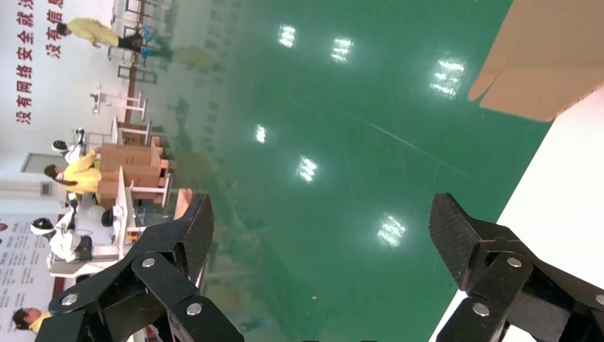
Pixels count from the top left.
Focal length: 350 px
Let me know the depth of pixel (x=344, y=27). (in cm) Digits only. 51.0
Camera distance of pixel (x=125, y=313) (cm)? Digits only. 9.7
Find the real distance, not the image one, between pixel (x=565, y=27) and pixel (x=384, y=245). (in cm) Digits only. 28.3
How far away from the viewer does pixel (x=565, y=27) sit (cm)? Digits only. 27.7
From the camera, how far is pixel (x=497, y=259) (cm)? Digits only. 10.4
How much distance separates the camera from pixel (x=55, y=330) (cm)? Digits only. 7.9
